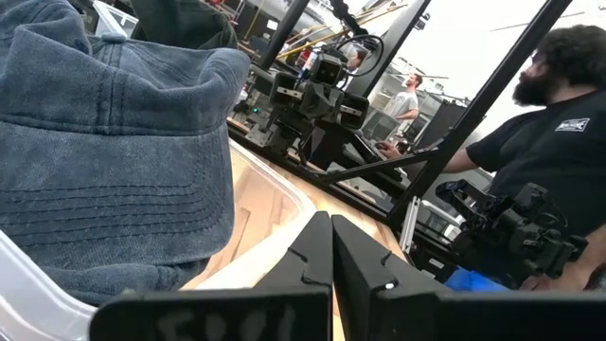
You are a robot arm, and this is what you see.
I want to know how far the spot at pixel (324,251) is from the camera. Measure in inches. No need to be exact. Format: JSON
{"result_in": 3}
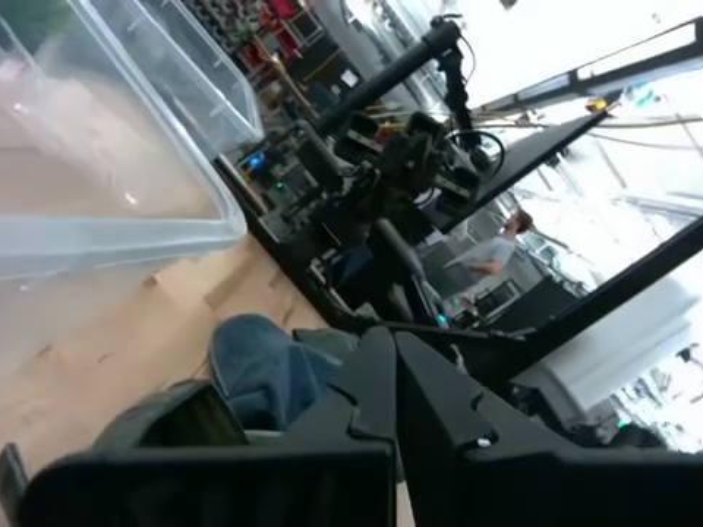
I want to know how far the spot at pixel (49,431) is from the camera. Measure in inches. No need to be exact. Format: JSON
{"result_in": 8}
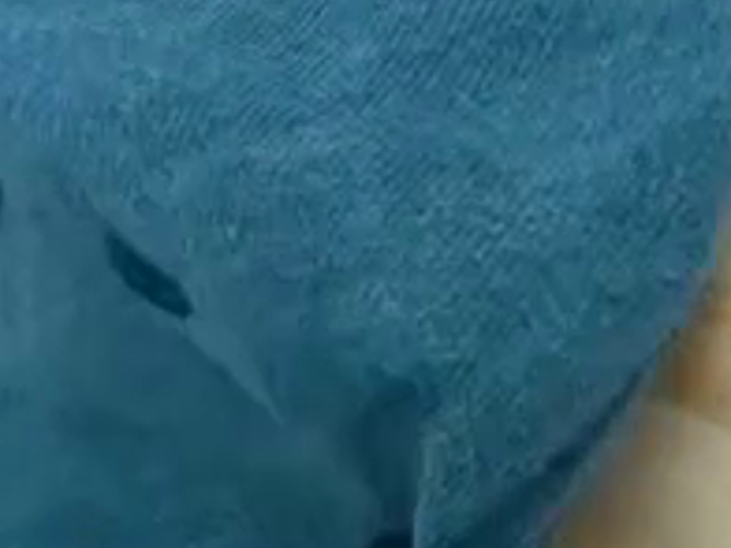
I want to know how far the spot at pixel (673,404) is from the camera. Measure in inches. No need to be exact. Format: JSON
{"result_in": 4}
